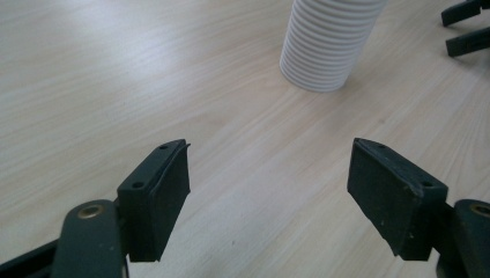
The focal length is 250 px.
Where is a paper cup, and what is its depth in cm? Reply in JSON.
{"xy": [331, 24], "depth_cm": 19.8}
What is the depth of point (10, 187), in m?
0.164
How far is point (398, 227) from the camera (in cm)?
7.3
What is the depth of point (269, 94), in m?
0.240
